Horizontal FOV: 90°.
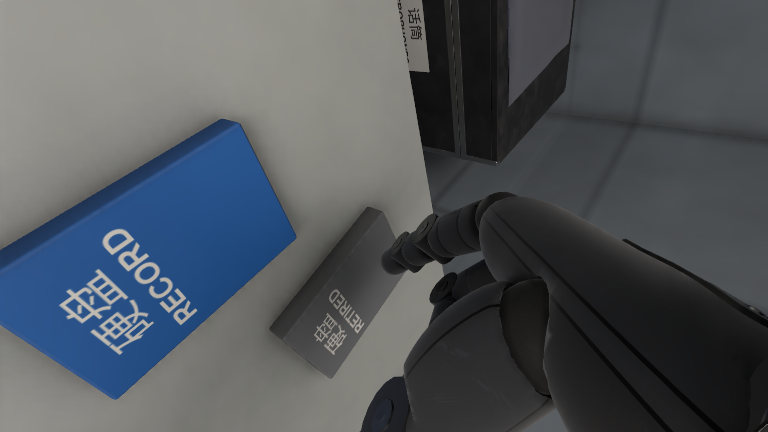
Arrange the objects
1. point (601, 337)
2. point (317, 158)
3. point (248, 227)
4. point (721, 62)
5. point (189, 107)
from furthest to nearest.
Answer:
point (721, 62) → point (317, 158) → point (248, 227) → point (189, 107) → point (601, 337)

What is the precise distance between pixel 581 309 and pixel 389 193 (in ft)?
0.800

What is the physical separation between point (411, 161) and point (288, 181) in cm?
12.5

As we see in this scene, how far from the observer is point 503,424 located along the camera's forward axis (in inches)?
3.23

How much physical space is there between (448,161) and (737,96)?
24.42 inches

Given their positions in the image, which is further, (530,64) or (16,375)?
(530,64)

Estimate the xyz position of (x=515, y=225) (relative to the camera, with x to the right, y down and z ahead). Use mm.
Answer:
(36, 3, 105)

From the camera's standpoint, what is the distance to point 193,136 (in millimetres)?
173

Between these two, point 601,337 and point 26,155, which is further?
point 26,155

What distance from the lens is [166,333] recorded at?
0.176m

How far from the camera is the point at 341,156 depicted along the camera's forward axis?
0.255 m

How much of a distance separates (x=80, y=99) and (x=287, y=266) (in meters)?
0.137

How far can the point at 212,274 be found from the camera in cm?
18.6

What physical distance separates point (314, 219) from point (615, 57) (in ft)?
3.149

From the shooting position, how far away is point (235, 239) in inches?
7.48

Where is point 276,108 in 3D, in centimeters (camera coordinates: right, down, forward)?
(-5.7, -5.7, 20.6)

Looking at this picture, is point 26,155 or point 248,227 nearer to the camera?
point 26,155

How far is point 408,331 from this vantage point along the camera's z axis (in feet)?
1.329

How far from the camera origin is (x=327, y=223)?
0.262 m

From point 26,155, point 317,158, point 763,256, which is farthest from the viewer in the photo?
point 763,256

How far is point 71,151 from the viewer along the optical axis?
143 millimetres

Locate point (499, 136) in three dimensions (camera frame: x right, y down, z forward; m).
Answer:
(0.208, -0.143, 0.697)

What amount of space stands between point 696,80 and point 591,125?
22.3 centimetres
